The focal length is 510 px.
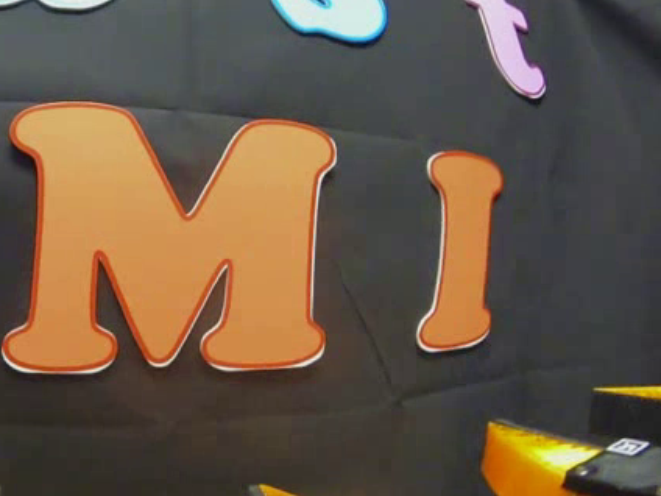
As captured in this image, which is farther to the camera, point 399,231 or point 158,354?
point 399,231

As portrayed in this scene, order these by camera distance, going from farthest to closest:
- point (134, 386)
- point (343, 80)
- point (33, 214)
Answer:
point (343, 80) → point (134, 386) → point (33, 214)

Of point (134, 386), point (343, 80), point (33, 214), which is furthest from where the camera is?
point (343, 80)

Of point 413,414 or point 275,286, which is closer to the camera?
point 275,286

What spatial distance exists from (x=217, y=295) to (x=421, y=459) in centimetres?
46.0

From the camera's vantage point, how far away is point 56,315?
0.456 metres

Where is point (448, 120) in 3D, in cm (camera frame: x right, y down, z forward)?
(19.5, -21.1, 74.0)

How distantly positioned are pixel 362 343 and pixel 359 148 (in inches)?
11.08

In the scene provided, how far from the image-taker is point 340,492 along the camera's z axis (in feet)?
2.149

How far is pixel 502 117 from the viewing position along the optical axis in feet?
2.677

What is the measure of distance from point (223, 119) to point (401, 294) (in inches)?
13.55

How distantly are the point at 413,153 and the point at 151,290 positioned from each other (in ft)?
1.369

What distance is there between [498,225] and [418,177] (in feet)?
0.612

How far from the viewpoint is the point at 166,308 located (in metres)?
0.512

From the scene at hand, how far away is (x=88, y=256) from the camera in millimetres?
471

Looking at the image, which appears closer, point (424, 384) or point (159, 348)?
point (159, 348)

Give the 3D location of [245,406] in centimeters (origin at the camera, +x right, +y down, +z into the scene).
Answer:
(-9.2, 21.5, 57.2)

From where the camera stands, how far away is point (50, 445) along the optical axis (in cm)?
46.5

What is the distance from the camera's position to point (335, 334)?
2.061 feet

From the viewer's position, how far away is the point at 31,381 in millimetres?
452

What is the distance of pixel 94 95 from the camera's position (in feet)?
1.594

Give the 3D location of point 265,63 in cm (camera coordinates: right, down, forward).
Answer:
(-6.5, -26.2, 59.2)

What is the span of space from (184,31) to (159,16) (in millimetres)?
38
